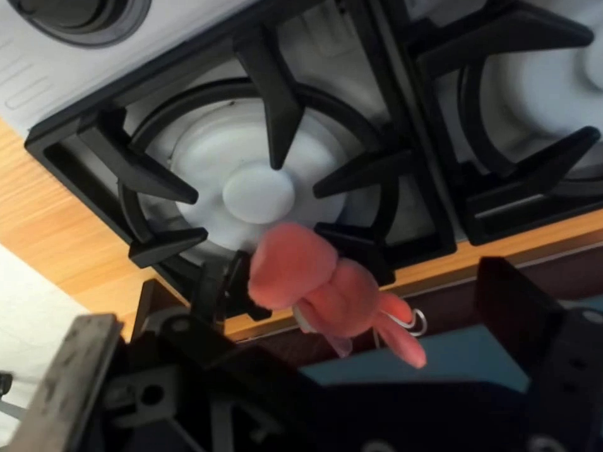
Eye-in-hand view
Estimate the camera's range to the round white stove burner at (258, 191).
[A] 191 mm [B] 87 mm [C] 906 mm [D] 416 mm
[A] 191 mm
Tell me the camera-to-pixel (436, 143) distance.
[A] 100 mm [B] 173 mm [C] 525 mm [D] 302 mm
[B] 173 mm
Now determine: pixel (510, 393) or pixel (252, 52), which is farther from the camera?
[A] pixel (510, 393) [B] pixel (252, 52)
[B] pixel (252, 52)
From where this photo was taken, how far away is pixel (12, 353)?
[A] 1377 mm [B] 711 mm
[A] 1377 mm
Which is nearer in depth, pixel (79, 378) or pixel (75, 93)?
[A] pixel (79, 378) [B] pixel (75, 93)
[A] pixel (79, 378)
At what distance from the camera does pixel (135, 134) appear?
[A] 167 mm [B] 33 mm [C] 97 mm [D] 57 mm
[A] 167 mm
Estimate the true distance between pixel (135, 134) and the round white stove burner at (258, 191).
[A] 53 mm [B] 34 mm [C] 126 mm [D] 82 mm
[A] 53 mm
